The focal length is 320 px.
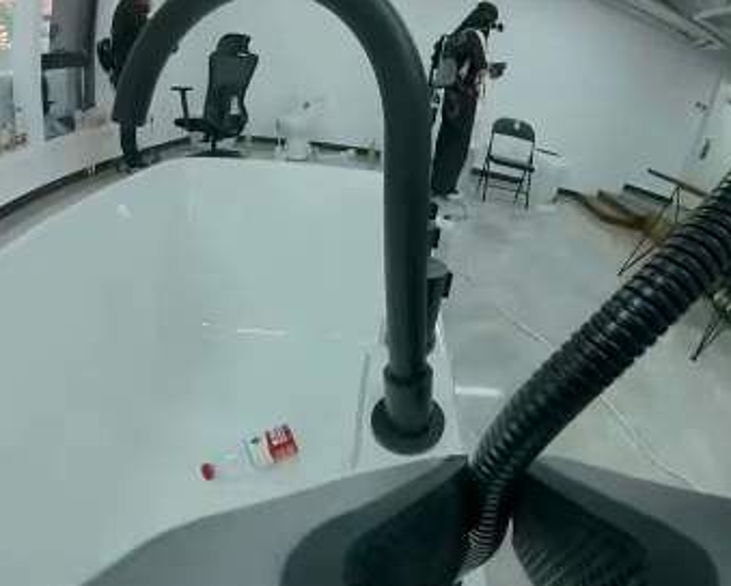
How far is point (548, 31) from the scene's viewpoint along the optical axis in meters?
2.603

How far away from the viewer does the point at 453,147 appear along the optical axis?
8.228 feet

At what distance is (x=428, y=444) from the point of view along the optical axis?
20.5 centimetres

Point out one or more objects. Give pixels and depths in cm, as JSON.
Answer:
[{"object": "red label", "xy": [283, 442], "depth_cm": 62.2}, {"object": "faucet", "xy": [406, 188], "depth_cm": 15.3}, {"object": "hose", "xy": [650, 315], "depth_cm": 6.4}]

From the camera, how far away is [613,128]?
292.2 centimetres

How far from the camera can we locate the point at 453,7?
9.042ft

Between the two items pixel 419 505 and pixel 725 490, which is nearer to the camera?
pixel 419 505

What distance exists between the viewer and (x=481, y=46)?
6.606ft

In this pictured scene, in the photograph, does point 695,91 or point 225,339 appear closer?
point 225,339

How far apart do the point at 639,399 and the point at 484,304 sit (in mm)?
764

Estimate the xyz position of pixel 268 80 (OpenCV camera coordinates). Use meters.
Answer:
(-1.272, -2.443, 3.597)

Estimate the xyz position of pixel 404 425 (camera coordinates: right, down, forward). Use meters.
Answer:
(0.022, 0.088, 0.208)

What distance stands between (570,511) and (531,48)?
13.813 feet

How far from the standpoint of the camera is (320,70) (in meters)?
3.427

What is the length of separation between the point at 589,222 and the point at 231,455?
339.5 cm

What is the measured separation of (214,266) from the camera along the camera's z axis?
969mm

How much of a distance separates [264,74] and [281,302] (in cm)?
377.3
